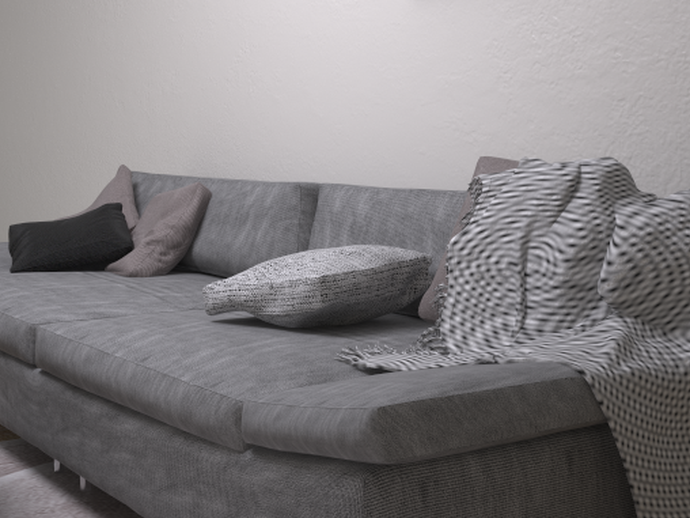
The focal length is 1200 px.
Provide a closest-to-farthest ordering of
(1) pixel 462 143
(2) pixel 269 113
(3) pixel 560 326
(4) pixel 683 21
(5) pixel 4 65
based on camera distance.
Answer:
(3) pixel 560 326 < (4) pixel 683 21 < (1) pixel 462 143 < (2) pixel 269 113 < (5) pixel 4 65

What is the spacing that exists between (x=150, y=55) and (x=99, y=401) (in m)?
2.65

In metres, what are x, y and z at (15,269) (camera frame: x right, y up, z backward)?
(-1.06, -0.04, -3.83)

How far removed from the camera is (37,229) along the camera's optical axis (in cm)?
402

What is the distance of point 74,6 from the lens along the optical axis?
5744mm

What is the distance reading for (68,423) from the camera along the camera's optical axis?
112 inches

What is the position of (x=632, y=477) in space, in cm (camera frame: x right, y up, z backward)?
(46, -35, -203)

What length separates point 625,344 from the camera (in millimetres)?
2104

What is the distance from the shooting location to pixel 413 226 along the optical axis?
302cm

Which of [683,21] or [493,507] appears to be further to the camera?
[683,21]

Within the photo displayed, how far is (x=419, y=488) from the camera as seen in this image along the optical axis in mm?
1872

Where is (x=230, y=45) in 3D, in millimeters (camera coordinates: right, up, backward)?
(-430, 798, -4448)

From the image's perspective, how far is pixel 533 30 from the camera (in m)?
3.10

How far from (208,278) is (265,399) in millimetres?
1766

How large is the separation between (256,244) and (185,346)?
3.47 feet

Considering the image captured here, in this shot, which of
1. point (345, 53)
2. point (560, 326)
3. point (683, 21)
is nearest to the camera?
point (560, 326)

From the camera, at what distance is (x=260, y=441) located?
2.05 meters

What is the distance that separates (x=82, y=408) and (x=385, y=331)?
72 cm

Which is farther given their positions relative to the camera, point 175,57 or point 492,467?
point 175,57

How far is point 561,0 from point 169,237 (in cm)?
151

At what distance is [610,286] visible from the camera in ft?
7.27

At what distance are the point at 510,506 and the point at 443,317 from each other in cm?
57

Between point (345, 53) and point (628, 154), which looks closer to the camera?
point (628, 154)
